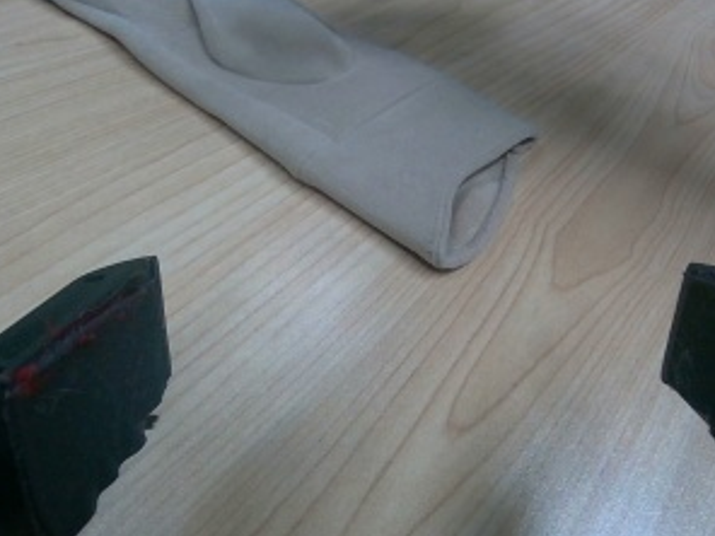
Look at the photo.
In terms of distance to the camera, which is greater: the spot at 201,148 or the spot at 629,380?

the spot at 201,148

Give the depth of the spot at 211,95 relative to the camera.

200 mm

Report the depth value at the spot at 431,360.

136 mm

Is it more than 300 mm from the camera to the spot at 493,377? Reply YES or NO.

NO

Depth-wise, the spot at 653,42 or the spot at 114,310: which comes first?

the spot at 114,310

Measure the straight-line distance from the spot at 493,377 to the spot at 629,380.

37 mm

